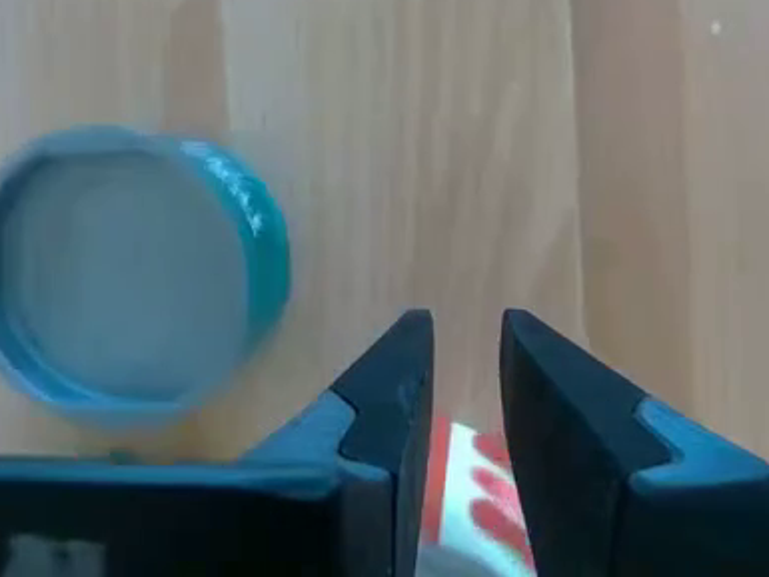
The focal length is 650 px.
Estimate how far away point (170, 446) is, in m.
0.17
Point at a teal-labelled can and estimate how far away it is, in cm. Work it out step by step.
Location: (128, 246)
Edges: (101, 423), (147, 135)
Size in pixels = √((147 - 101)² + (423 - 135)²) = 292 px
True size ≈ 7.2 cm
Depth = focal length · true size / size in pixels = 650 · 7.2 / 292 = 16.0 cm
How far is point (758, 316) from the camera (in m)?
0.20
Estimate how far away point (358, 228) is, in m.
0.16
